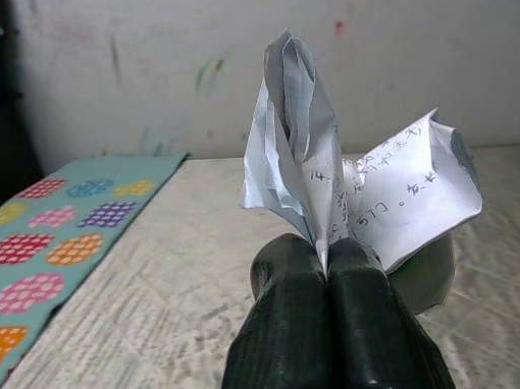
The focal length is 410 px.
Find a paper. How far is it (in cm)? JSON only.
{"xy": [394, 199], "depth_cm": 12.6}
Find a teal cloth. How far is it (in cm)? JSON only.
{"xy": [95, 182], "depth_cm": 126.9}
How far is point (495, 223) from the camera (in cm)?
91.8
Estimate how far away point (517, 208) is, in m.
0.967
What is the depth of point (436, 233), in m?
0.116
